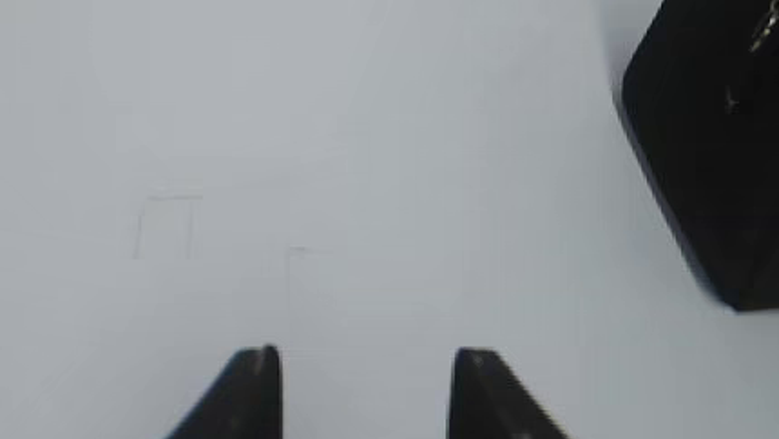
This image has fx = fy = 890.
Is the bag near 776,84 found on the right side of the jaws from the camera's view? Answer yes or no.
Yes.
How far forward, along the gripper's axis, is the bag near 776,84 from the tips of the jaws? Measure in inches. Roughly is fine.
Looking down the gripper's axis, the fingertips are behind the bag near 776,84 by 10 inches.
